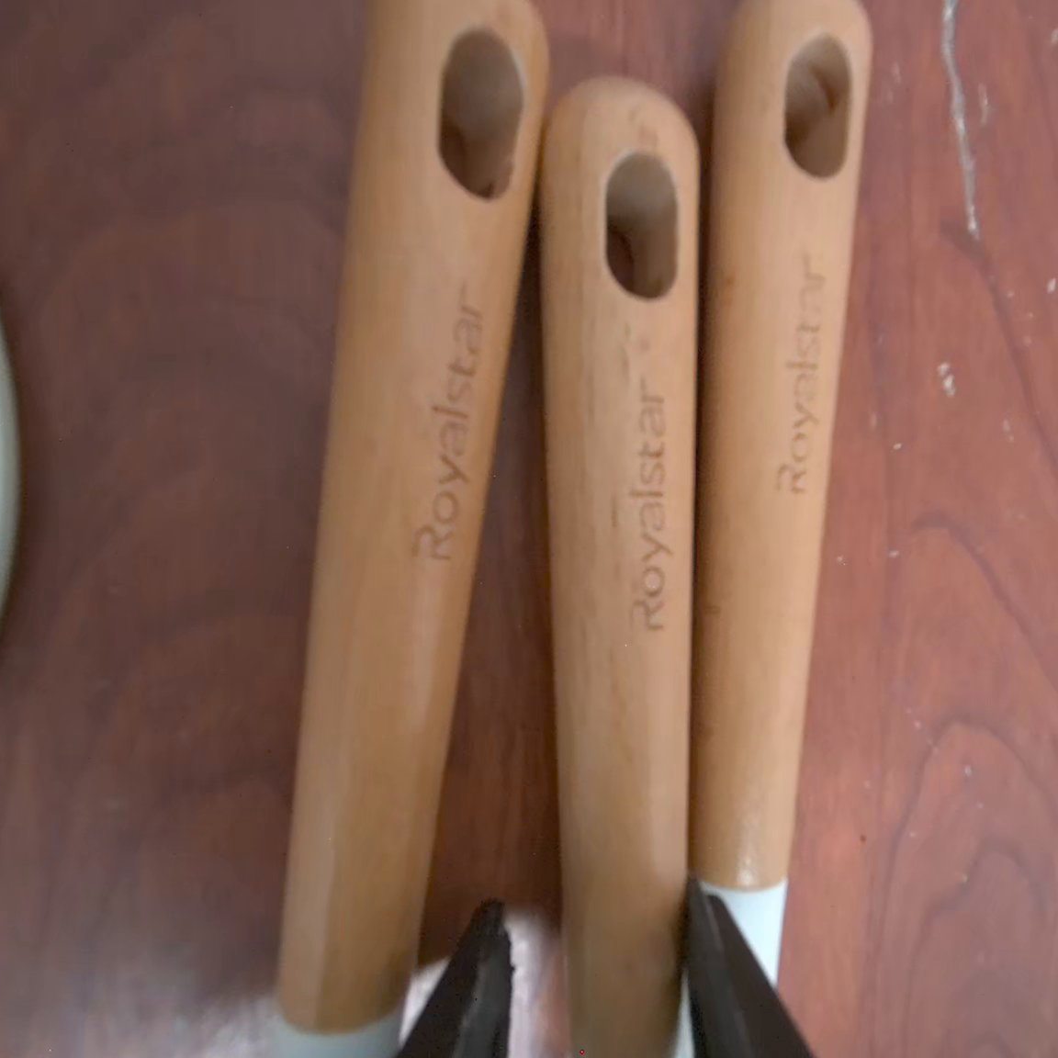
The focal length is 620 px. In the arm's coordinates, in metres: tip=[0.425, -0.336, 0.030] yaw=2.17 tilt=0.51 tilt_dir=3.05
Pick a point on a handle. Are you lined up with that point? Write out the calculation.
Handle: pixel (620, 147)
Spot straight below the gripper: (604, 918)
Gap right in the picture ≈ -0.003 m
Gap up in the picture ≈ 0.099 m
Picture right, in the arm's axes = (cos(yaw), sin(yaw)) = (cos(2.17), sin(2.17)) = (-0.564, 0.826)
Picture up, in the arm's axes = (-sin(yaw), cos(yaw)) = (-0.826, -0.564)
Move = gap right * picture right + gap up * picture up = -0.003 * (-0.564, 0.826) + 0.099 * (-0.826, -0.564) = (-0.080, -0.058) m
Target = tip + move = (0.425, -0.336) + (-0.080, -0.058) = (0.345, -0.394) m
Length of the move = sqrt((-0.080)^2 + (-0.058)^2) = 0.099 m
Lined up (within 0.02 m)? 0.099 >= 0.02, so no
